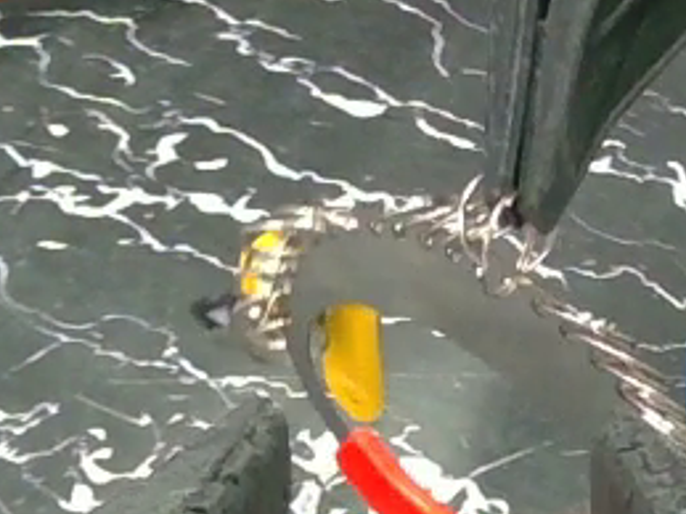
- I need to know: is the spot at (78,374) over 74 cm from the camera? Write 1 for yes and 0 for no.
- 0
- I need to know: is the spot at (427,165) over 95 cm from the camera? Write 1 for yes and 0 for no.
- 0
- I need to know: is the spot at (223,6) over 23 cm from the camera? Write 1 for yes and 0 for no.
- 1
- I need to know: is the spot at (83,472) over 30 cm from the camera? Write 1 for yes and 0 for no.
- 1
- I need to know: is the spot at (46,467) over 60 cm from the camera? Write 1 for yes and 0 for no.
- 0
